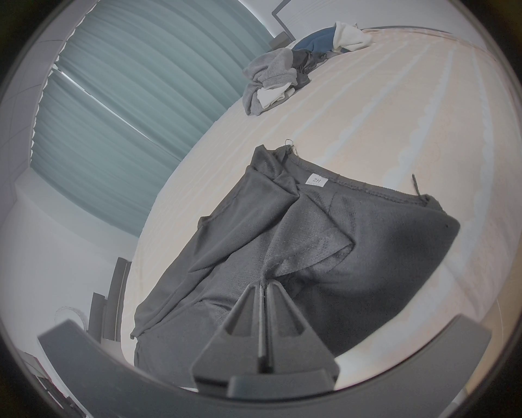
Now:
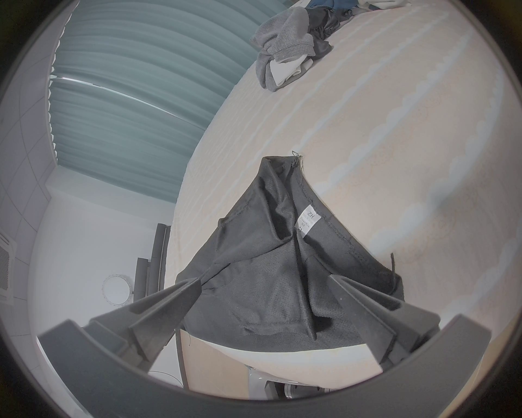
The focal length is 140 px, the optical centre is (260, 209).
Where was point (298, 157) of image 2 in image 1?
[291, 146]
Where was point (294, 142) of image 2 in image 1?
[284, 139]
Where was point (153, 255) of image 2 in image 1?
[111, 292]
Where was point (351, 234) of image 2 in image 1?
[362, 183]
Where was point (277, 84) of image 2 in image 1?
[263, 107]
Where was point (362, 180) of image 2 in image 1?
[355, 146]
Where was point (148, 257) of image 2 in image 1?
[105, 294]
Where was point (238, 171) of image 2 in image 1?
[222, 177]
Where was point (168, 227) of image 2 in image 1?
[129, 262]
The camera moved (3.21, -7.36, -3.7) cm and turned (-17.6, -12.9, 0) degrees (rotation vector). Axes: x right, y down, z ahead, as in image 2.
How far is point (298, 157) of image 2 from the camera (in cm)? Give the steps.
Same point in image 1: (291, 146)
Lens distortion: small
Without the rotation = (291, 146) rotated by (17.6, 12.9, 0) degrees = (339, 73)
Shift in y = 73 - 157 = -84 px
Pixels from centre = 73 - 209 = -136 px
Depth = (focal length * move down - pixels from centre * move ahead) / shift = (140 * (-7.36) - (-136) * (-3.7)) / (-84) = (-1030.4 - 503.2) / (-84) = -1533.6 / (-84) = 18.3 cm
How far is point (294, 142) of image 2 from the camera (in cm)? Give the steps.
Same point in image 1: (284, 139)
Lens distortion: small
Without the rotation = (284, 139) rotated by (17.6, 12.9, 0) degrees = (330, 63)
Shift in y = 63 - 142 = -79 px
Pixels from centre = 63 - 209 = -146 px
Depth = (focal length * move down - pixels from centre * move ahead) / shift = (140 * (-7.36) - (-146) * (-3.7)) / (-79) = (-1030.4 - 540.2) / (-79) = -1570.6 / (-79) = 19.9 cm
